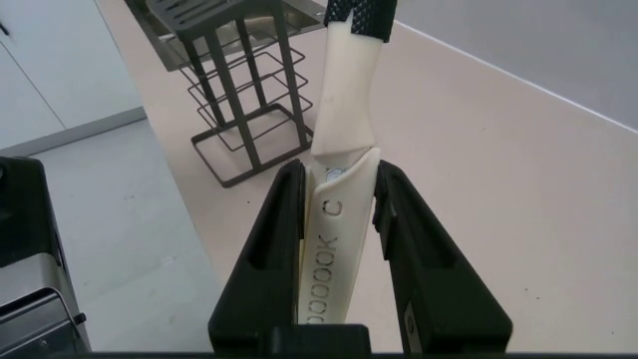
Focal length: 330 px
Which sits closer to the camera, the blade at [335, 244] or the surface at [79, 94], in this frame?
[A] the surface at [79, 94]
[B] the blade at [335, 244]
B
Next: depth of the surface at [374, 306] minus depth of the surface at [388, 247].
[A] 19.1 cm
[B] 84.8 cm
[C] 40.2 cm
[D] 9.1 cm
A
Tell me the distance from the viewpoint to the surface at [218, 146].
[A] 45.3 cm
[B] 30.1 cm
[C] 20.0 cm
A
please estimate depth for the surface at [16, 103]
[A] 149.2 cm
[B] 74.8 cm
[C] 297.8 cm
A
